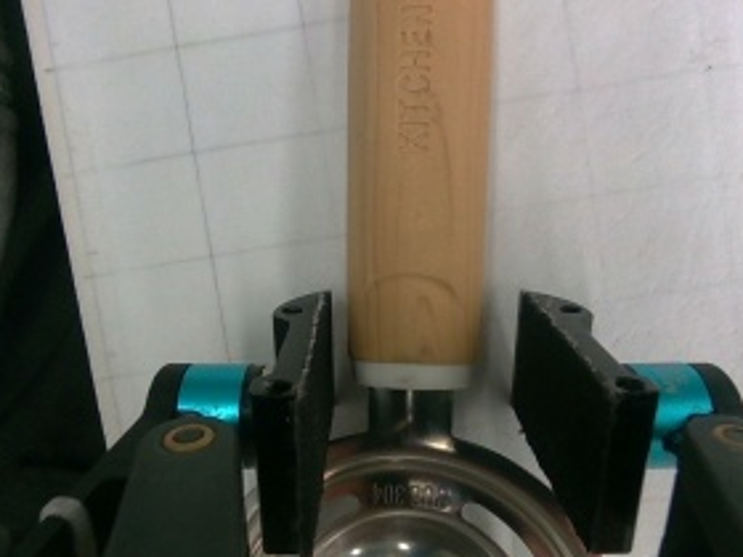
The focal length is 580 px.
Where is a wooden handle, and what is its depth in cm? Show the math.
Pixel: (417, 38)
Edges: (352, 192), (485, 195)
Size in the image = √((485 - 352)² + (195 - 192)²) = 133 px
Actual size ≈ 2.0 cm
Depth = focal length · actual size / size in the image = 580 · 2.0 / 133 = 8.7 cm
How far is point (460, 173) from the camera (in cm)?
8.5
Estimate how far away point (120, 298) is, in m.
0.11
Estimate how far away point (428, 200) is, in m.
0.09
